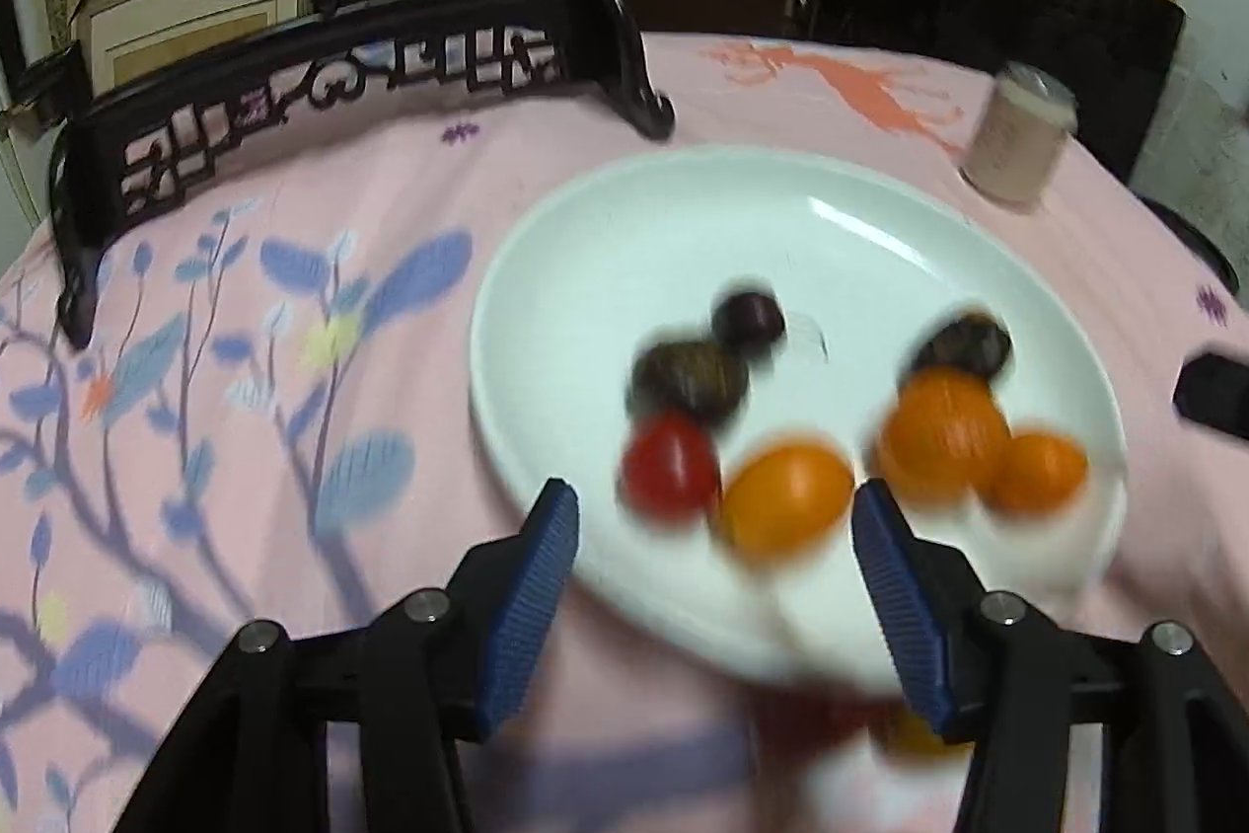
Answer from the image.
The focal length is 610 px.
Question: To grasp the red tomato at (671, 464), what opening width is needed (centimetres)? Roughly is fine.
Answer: Approx. 3 cm

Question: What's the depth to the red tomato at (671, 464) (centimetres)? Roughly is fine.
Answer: Approx. 17 cm

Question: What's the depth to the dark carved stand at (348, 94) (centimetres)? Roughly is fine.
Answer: Approx. 29 cm

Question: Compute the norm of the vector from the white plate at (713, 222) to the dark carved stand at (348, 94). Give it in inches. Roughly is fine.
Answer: Approx. 9 in

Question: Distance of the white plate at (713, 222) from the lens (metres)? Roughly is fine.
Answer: Approx. 0.29 m

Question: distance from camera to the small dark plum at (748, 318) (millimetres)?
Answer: Approx. 222 mm

